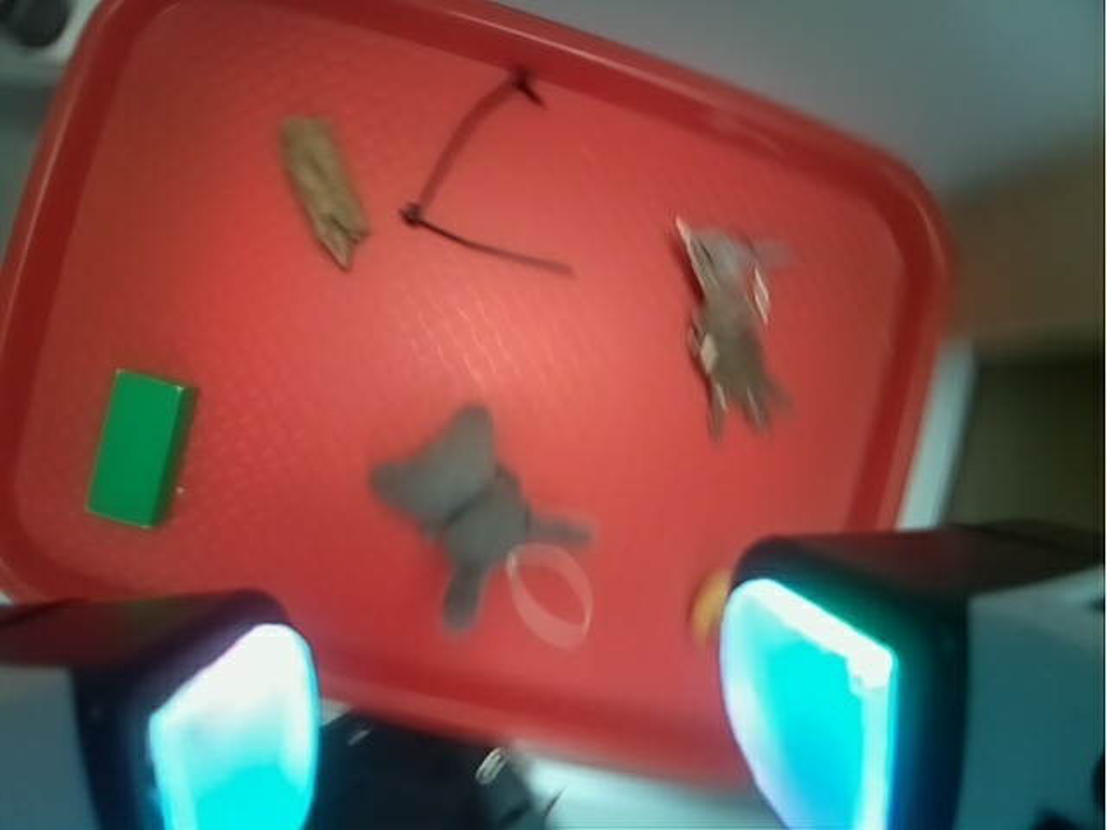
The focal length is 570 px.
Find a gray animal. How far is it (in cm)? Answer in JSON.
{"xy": [723, 341], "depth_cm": 26.3}
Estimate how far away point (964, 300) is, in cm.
27.1
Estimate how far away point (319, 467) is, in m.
0.243
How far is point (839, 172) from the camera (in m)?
0.266
